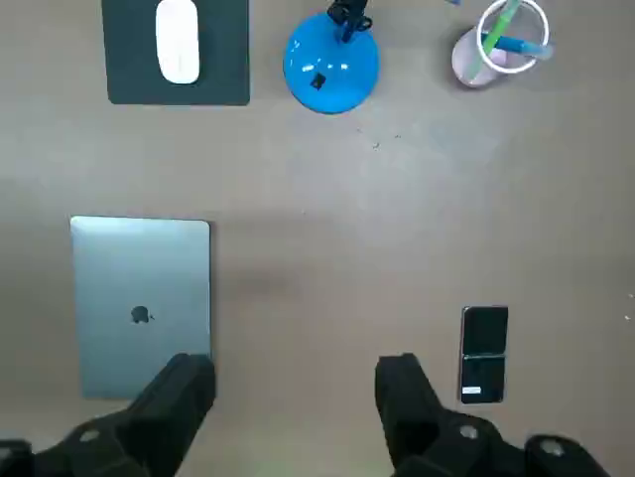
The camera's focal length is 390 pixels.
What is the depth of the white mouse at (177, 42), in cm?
53.3
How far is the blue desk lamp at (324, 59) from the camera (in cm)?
56.1
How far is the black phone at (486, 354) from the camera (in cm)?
65.3
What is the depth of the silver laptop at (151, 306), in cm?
61.4
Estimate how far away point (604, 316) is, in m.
0.630
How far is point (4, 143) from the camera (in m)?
0.567
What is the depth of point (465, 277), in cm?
61.4
